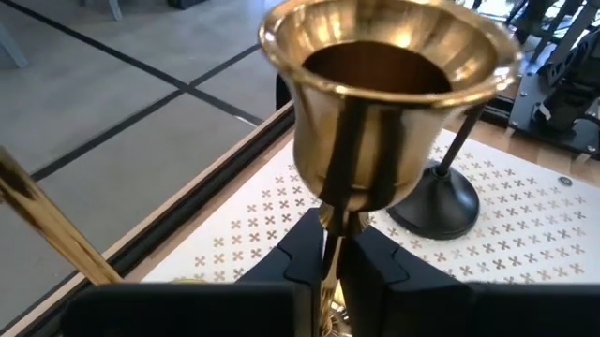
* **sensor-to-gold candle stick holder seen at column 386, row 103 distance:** 5.3cm
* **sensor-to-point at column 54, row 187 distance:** 148.7cm
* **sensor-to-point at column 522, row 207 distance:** 21.9cm
